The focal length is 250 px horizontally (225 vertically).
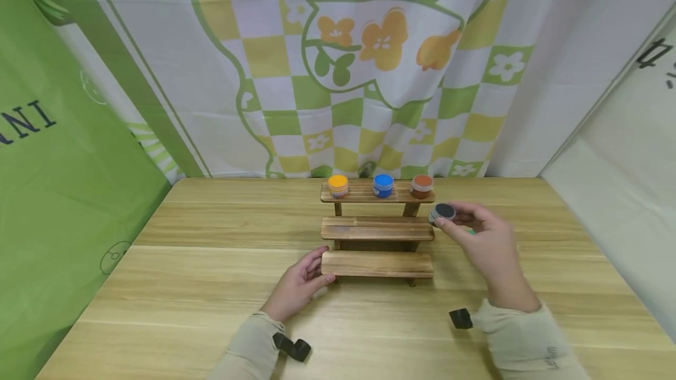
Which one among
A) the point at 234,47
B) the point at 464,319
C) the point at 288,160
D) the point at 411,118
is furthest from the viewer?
the point at 288,160

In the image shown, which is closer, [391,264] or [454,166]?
[391,264]

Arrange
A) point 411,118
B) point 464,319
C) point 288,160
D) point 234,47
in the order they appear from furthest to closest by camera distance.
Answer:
point 288,160 → point 411,118 → point 234,47 → point 464,319

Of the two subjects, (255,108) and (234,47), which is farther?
(255,108)

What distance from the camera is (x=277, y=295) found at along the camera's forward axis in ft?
1.37

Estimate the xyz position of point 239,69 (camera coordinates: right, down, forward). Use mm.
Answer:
(-172, -244, 466)

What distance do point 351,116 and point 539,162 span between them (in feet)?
1.58

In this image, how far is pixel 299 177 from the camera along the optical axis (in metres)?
0.72

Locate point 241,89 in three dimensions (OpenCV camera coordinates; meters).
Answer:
(-0.179, -0.217, 0.497)

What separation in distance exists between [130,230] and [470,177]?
863 mm

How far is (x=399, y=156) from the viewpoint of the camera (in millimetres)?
625

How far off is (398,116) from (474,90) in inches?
5.98

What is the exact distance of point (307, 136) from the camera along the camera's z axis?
58.2 cm

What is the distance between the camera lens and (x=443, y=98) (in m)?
0.51

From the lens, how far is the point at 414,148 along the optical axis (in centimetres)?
60.5

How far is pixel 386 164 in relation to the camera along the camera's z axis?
64.9 centimetres

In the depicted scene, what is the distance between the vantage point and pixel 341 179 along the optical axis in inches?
17.24

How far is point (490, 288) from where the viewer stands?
1.116 feet

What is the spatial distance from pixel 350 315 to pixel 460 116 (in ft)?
1.62

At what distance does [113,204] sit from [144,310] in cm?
26.9

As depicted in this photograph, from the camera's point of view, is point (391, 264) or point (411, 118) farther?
point (411, 118)

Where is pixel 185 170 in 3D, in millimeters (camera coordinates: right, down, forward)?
(-435, -64, 747)

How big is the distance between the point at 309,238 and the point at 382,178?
247 mm
